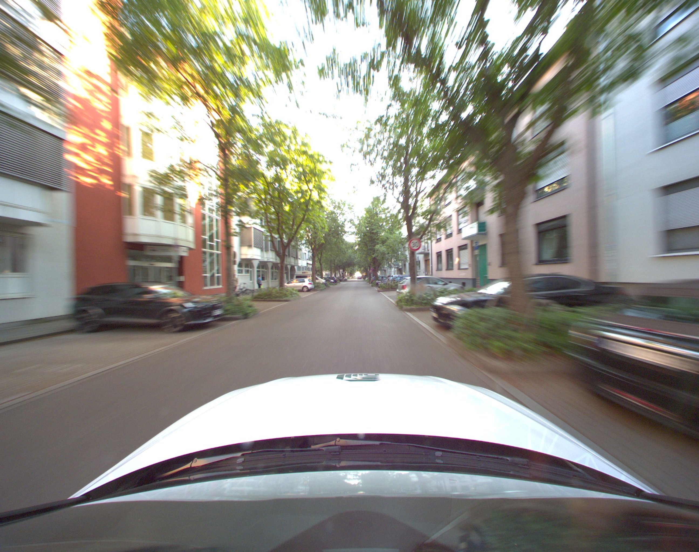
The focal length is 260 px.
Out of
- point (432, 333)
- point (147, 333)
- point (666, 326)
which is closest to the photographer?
point (666, 326)

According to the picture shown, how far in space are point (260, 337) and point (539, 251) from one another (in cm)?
1302

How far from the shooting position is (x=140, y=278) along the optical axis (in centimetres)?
1721

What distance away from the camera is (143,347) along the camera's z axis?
635cm

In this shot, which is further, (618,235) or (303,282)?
(303,282)

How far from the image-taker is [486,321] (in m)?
4.62

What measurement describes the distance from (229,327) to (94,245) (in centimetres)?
821

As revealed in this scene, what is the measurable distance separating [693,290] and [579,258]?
962 cm

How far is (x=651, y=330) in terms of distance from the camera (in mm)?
2374

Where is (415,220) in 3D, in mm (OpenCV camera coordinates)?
(3684, -3222, 15747)

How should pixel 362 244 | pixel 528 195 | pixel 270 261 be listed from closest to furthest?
pixel 528 195
pixel 270 261
pixel 362 244

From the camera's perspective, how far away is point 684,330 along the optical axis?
7.17 feet

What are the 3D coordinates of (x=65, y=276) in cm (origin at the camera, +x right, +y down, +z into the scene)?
(-1101, 8, 997)

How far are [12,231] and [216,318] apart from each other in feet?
23.2

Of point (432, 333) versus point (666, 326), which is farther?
point (432, 333)

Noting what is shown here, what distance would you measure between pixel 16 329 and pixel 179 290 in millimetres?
4585

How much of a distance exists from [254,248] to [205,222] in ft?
19.8

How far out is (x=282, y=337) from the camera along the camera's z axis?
21.8 feet

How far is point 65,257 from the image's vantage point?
10.00m

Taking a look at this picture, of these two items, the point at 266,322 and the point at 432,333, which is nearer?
the point at 432,333

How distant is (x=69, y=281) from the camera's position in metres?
10.1

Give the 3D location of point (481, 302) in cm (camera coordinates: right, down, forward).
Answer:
(316, 68, 652)

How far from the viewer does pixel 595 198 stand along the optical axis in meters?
9.35
